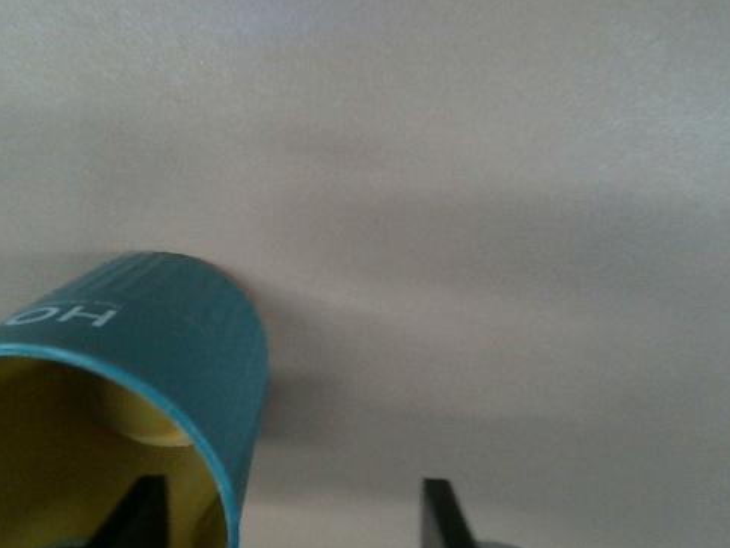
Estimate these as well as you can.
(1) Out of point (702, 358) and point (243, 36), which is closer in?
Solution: point (243, 36)
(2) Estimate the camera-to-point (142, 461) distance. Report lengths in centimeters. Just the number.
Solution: 20.0
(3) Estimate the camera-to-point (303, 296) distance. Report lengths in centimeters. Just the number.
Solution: 20.9
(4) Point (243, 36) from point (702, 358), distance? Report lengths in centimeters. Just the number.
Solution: 20.1
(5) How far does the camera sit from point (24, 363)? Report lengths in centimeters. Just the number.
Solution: 16.8
